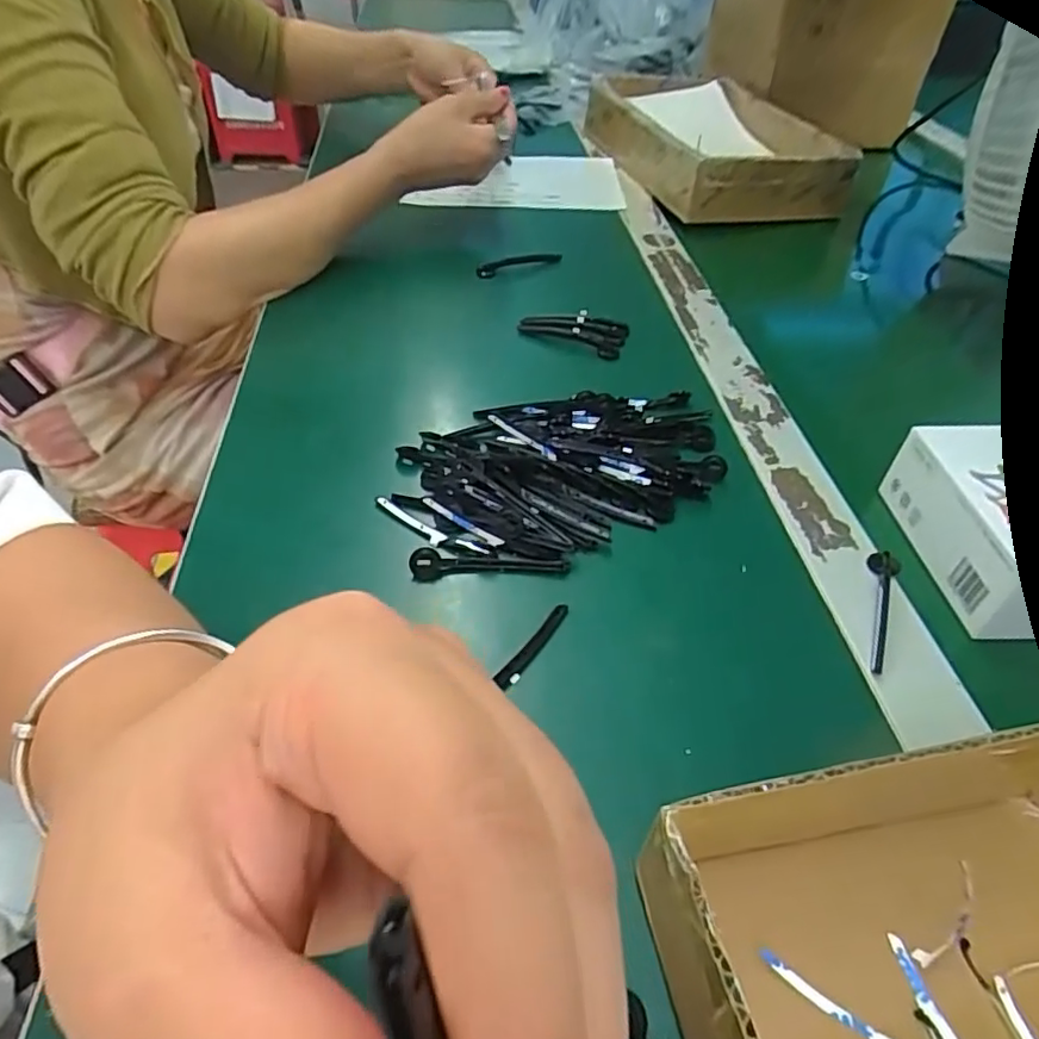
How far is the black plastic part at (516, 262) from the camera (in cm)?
54.7
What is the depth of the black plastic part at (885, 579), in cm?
31.0
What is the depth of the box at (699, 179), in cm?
70.1
